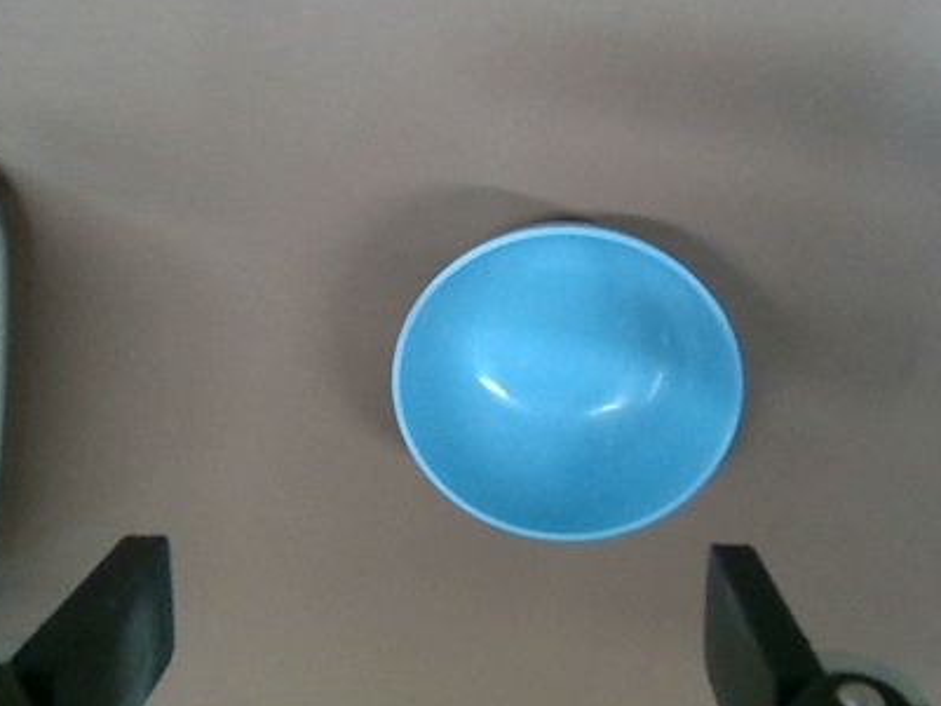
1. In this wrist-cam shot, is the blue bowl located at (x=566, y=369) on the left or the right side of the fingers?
right
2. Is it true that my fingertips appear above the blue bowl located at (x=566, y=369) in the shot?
no
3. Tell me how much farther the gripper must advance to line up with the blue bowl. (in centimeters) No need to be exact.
23 centimetres
